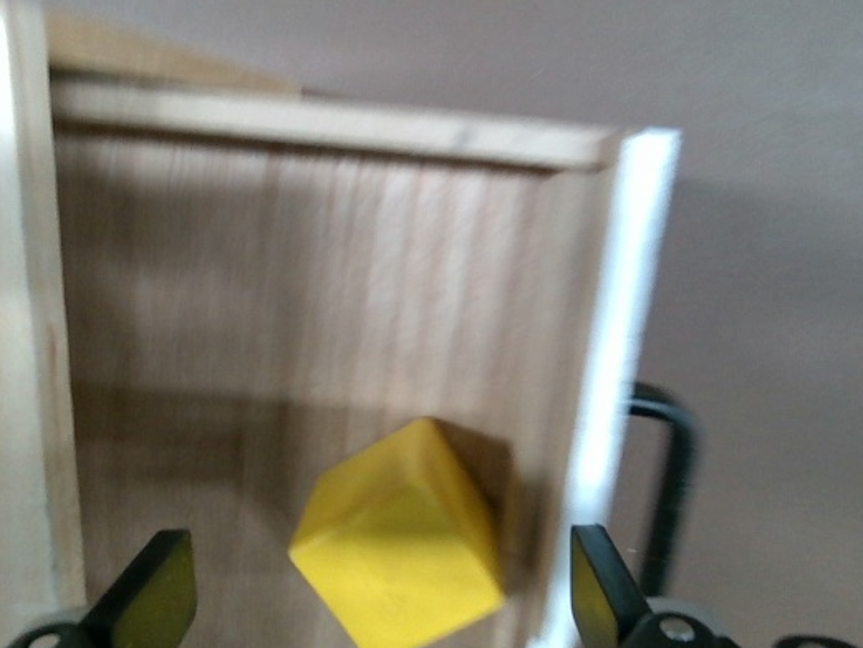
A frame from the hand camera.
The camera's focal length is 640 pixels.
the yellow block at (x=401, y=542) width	5.8 cm
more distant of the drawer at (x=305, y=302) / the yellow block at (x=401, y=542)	The drawer
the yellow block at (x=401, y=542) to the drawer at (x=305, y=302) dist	7.9 cm
